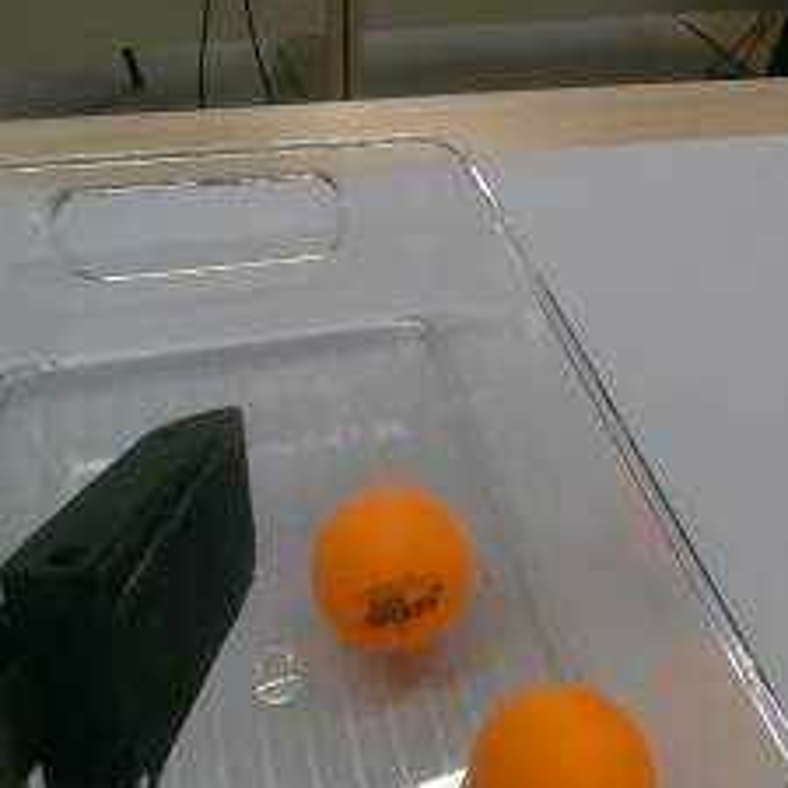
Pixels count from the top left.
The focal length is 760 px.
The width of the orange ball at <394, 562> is 0.038 m.
